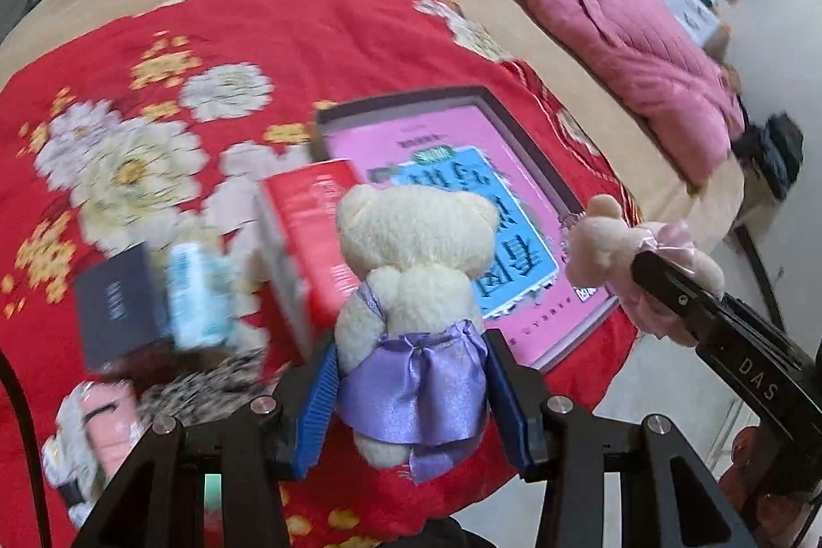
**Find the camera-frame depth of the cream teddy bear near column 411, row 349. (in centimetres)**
The depth is 9.5 cm.

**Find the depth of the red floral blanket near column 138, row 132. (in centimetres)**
The depth is 27.8 cm.

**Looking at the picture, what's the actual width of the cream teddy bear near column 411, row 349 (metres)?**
I'd say 0.045 m.

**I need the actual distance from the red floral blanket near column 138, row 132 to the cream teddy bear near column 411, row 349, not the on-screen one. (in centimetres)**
The distance is about 38.7 cm.

